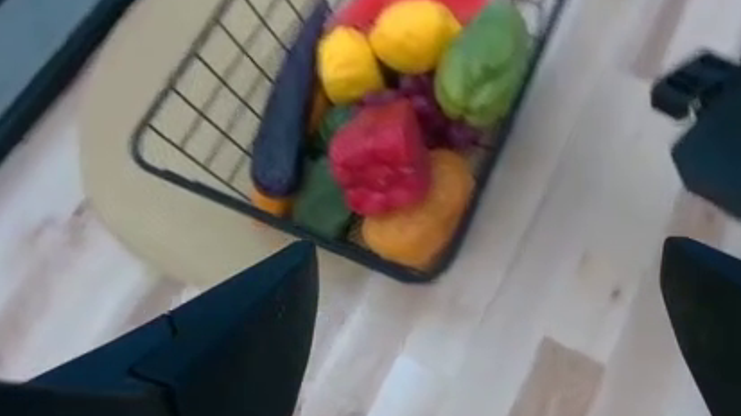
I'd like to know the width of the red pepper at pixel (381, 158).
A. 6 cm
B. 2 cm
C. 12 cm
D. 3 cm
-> A
